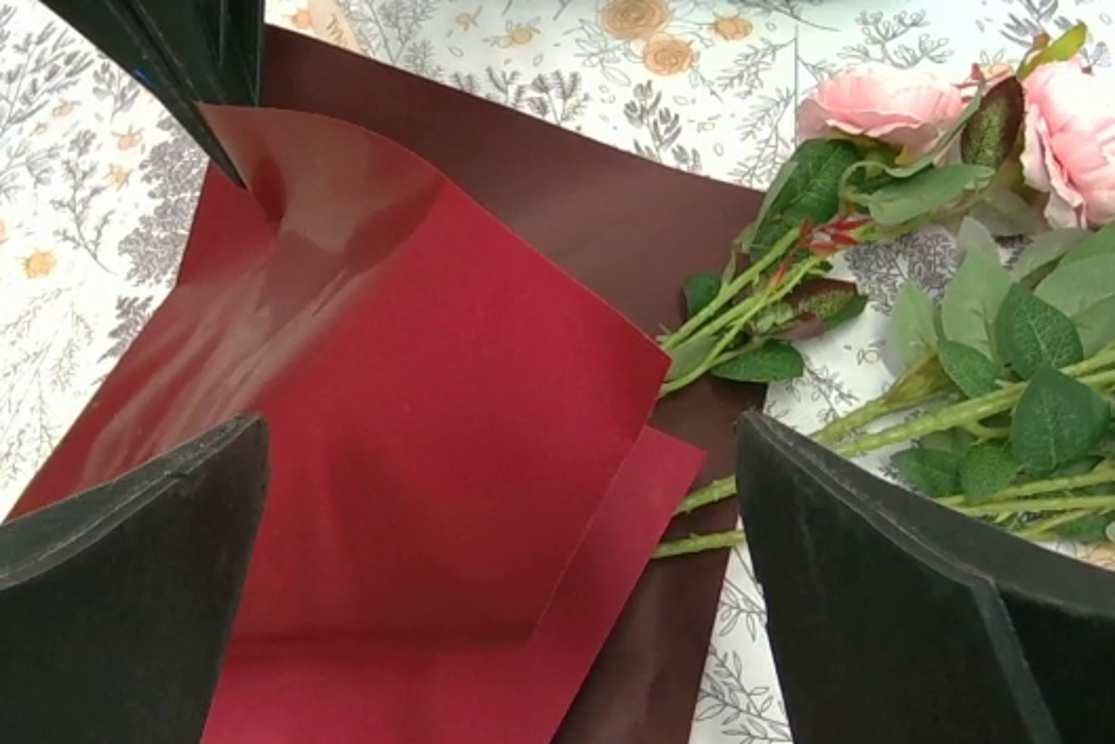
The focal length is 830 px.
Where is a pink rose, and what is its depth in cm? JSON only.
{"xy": [1088, 148], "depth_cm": 30.2}
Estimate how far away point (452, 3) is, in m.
0.508
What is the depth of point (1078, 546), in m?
0.284
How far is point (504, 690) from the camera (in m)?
0.281
